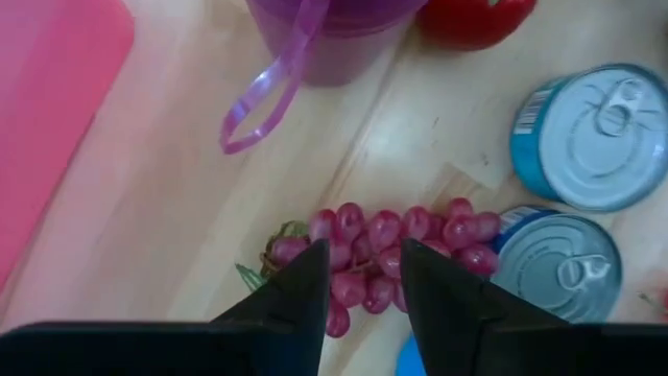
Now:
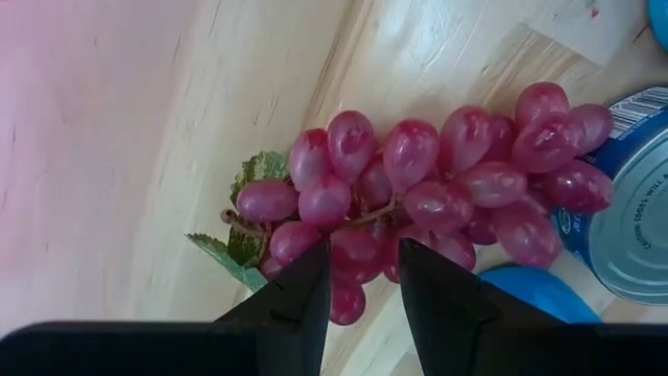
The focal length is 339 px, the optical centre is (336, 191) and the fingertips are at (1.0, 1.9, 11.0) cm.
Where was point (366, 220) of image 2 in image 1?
[355, 270]
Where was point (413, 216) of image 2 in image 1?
[384, 269]
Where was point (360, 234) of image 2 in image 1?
[351, 278]
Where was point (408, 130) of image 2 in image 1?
[384, 216]
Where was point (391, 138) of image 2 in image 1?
[375, 219]
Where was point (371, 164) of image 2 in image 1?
[361, 234]
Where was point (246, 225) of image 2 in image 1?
[274, 263]
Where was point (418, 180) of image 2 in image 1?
[387, 246]
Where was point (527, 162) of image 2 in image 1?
[450, 241]
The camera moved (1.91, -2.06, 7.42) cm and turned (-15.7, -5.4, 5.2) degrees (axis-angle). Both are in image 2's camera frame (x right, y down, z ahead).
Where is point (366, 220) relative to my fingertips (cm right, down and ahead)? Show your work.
Same point in image 1: (355, 270)
Lens distortion: small
With the camera's turn undone = (355, 270) rotated by (15.7, 5.4, -5.2) degrees = (389, 173)
Parallax in y = 173 − 220 = -47 px
Pixels from centre = 173 − 191 = -18 px
Depth = (focal length × move down − pixels from centre × move ahead) / parallax = (339 × (-2.06) − (-18) × 7.42) / (-47) = (-698.34 − (-133.56)) / (-47) = -564.78 / (-47) = 12.0 cm
Right of the camera = (x − centre x) × depth / focal length = (366 − 336) × 12.0 / 339 = 1.1 cm
Down from the camera = (y − centre y) × depth / focal length = (220 − 191) × 12.0 / 339 = 1.0 cm
Offset = (right, down, depth) − fingertips = (1.1, 1.0, 12.0) − (1.0, 1.9, 11.0) = (0.1, -0.9, 1.0) cm
Is that point where the fingertips would close? maybe
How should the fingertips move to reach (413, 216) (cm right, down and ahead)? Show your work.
Same point in image 1: (384, 269)
Lens distortion: small
With the camera's turn undone = (384, 269) rotated by (15.7, 5.4, -5.2) degrees = (418, 169)
Parallax in y = 169 − 216 = -47 px
Pixels from centre = 169 − 191 = -22 px
Depth = (focal length × move down − pixels from centre × move ahead) / parallax = (339 × (-2.06) − (-22) × 7.42) / (-47) = (-698.34 − (-163.24)) / (-47) = -535.1 / (-47) = 11.4 cm
Right of the camera = (x − centre x) × depth / focal length = (413 − 336) × 11.4 / 339 = 2.6 cm
Down from the camera = (y − centre y) × depth / focal length = (216 − 191) × 11.4 / 339 = 0.8 cm
Offset = (right, down, depth) − fingertips = (2.6, 0.8, 11.4) − (1.0, 1.9, 11.0) = (1.6, -1.1, 0.4) cm
Is that point where the fingertips would close? maybe
